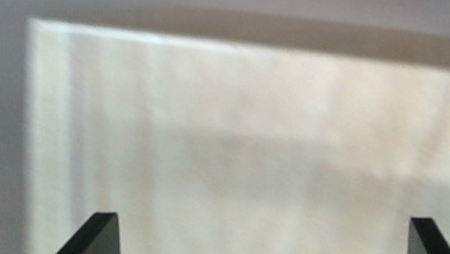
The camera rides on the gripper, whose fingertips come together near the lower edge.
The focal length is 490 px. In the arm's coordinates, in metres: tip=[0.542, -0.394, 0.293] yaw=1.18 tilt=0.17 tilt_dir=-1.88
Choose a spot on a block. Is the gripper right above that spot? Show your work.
Block: pixel (264, 151)
Going straight down, the gripper lands at: (303, 163)
Error right in the picture ≈ -0.021 m
Error up in the picture ≈ 0.006 m
Picture right, in the arm's axes = (cos(yaw), sin(yaw)) = (cos(1.18), sin(1.18)) = (0.381, 0.925)
Picture up, in the arm's axes = (-sin(yaw), cos(yaw)) = (-0.925, 0.381)
Move = error right × picture right + error up × picture up = -0.021 × (0.381, 0.925) + 0.006 × (-0.925, 0.381) = (-0.014, -0.017) m
Goal = tip + move = (0.542, -0.394) + (-0.014, -0.017) = (0.528, -0.411) m
Distance to move = √((-0.014)² + (-0.017)²) = 0.022 m
Lined up (within 0.02 m)? 0.022 ≥ 0.02, so no
